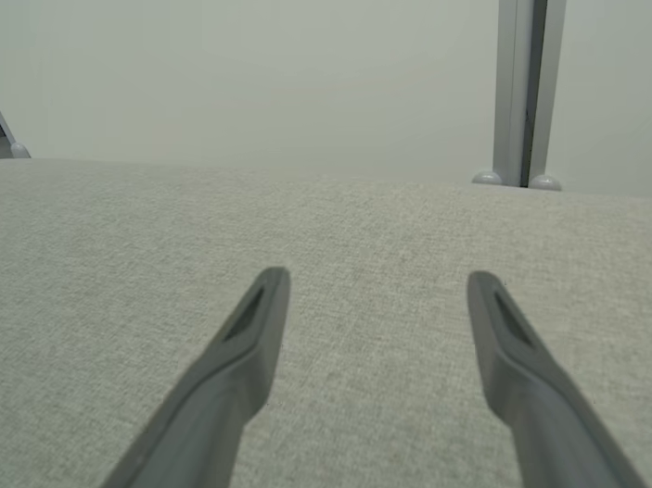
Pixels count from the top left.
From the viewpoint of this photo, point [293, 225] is 257mm away.
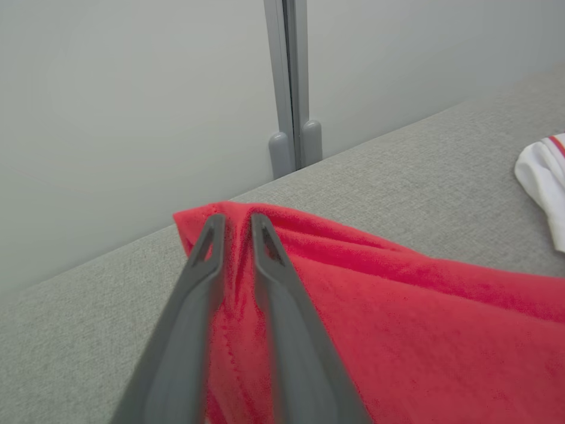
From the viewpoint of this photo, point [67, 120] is 367mm away.
